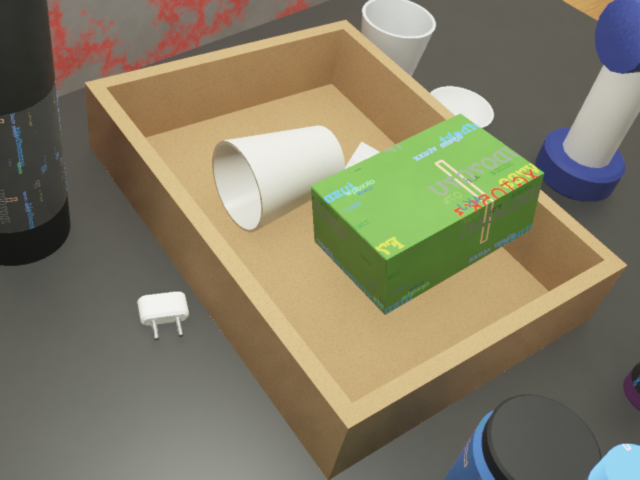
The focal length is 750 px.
How far does the camera sit from the box at pixel x=424, y=210 (cm)? Round it.
58 cm
How far does the camera sit from the plug at pixel x=163, y=311 (cm)? Round it.
60 cm
How far does the camera sit from the surface at x=187, y=170 (cm)? Round it.
73 cm
How far does the camera sit from the surface at x=33, y=362 (cm)? Round it.
56 cm
